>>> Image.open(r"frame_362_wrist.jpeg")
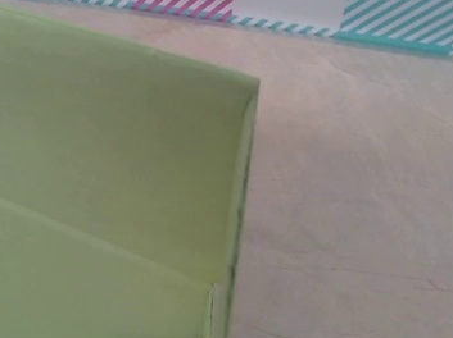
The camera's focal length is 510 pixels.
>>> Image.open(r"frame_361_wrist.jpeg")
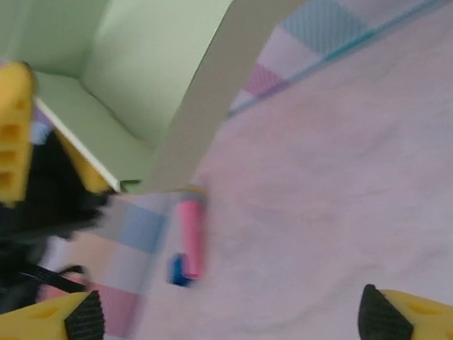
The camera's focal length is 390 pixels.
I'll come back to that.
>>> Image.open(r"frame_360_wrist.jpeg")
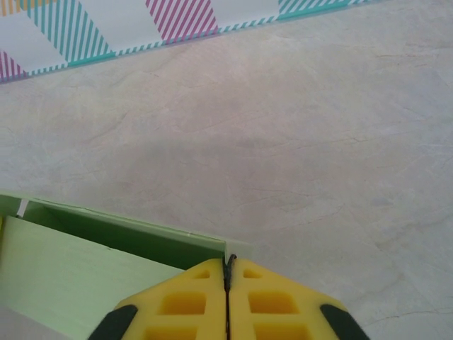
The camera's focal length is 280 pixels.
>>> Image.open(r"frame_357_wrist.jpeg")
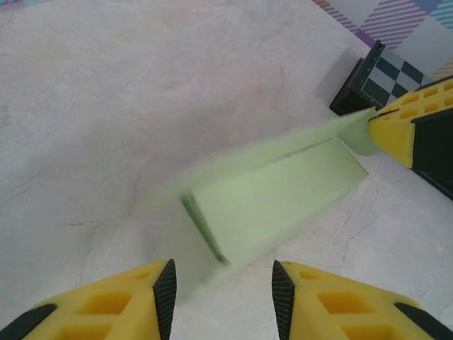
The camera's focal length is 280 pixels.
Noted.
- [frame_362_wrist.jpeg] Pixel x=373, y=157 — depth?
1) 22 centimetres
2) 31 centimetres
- 2
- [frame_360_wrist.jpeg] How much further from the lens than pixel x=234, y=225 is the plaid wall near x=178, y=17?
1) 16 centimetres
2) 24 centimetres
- 1
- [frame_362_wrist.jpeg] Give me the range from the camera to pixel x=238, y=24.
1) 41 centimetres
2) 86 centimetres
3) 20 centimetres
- 1
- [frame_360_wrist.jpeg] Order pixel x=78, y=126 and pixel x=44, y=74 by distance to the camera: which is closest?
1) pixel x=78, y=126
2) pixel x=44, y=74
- 1
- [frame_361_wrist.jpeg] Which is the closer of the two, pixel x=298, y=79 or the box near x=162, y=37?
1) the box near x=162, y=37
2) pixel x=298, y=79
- 1
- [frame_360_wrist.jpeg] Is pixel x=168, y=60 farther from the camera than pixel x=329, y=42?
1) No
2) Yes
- 2
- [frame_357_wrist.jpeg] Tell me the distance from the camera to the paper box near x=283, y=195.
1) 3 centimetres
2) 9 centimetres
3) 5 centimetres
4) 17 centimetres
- 4
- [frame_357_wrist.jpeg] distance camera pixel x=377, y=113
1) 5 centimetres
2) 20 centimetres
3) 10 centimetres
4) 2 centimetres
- 2
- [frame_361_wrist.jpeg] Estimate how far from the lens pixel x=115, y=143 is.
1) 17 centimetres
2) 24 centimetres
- 1
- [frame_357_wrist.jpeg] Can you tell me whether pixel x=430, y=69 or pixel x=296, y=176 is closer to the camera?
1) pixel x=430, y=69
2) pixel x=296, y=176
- 2
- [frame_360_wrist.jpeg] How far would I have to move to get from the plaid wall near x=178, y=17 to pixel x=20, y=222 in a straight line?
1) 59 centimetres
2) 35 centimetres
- 2
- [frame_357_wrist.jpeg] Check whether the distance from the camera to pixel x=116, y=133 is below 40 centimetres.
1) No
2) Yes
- 2
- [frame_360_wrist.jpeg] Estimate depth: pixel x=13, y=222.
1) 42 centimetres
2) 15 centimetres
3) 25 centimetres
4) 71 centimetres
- 2
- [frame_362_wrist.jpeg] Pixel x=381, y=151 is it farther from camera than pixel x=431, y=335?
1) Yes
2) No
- 1
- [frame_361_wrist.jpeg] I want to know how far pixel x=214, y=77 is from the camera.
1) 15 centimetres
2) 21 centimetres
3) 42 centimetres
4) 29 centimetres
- 1
